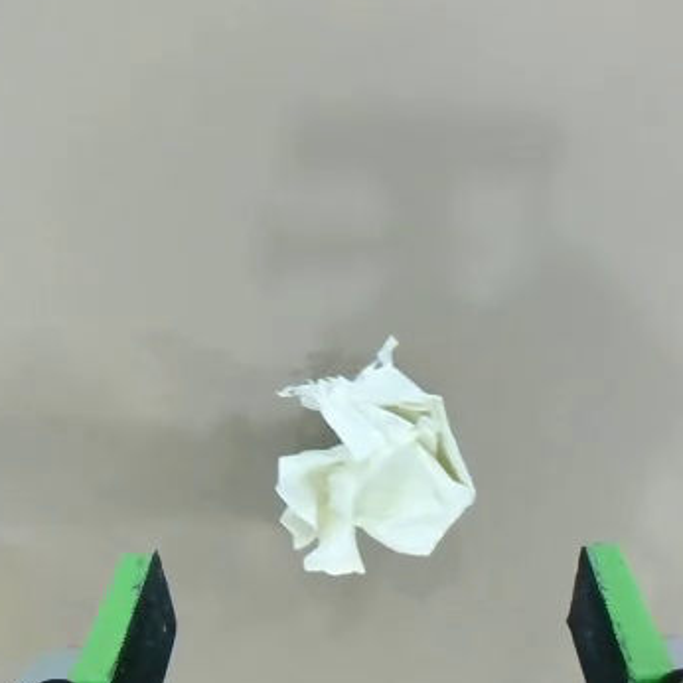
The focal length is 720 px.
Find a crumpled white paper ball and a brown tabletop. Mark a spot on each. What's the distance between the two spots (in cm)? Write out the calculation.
Crumpled white paper ball: pixel (368, 484), depth ~ 20.4 cm
Brown tabletop: pixel (640, 170), depth ~ 20.5 cm
Offset across the image ~ 12.6 cm
Depth offset = 20.5 - 20.4 = 0.1 cm
Total distance = sqrt(offset across the image**2 + depth offset**2) = sqrt(12.6**2 + 0.1**2) = 12.6 cm
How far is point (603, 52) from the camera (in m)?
0.201
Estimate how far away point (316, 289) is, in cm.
21.3
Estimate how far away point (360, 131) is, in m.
0.206
